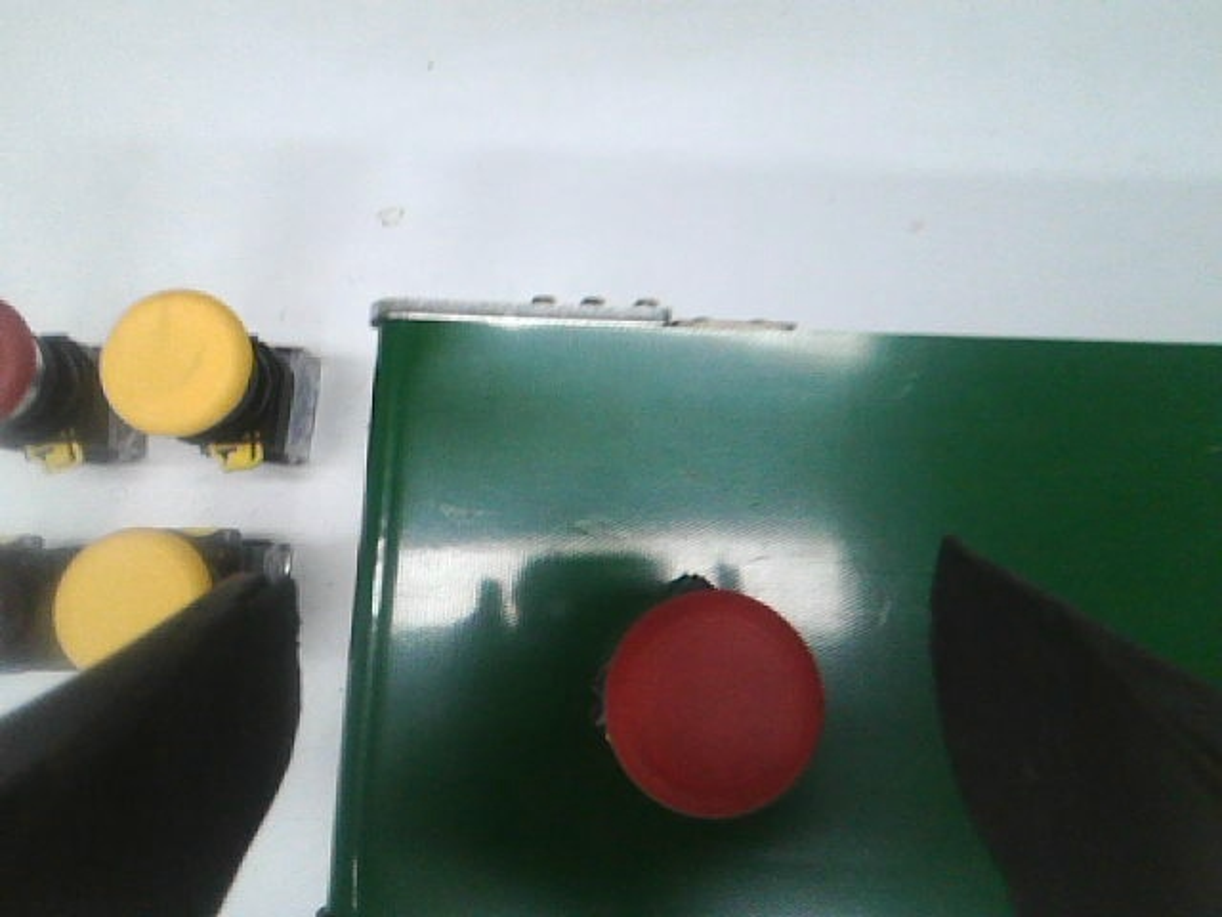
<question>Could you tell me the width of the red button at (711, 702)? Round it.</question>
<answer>~3 cm</answer>
